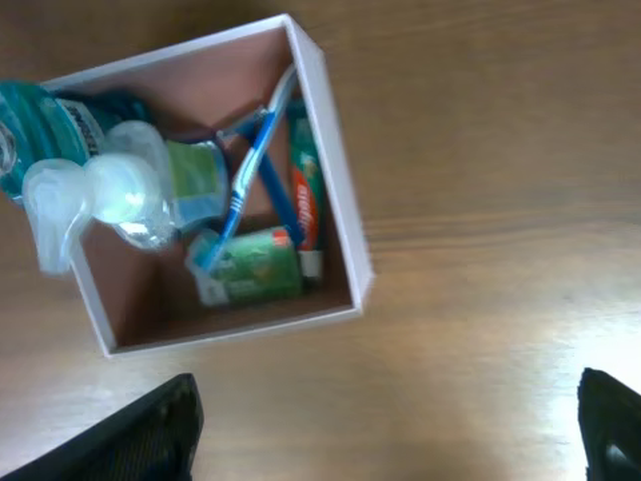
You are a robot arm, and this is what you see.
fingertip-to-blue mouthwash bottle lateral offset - Left: 0.20 m
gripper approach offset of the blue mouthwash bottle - 0.17 m
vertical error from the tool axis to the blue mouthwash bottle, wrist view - Up: 0.03 m
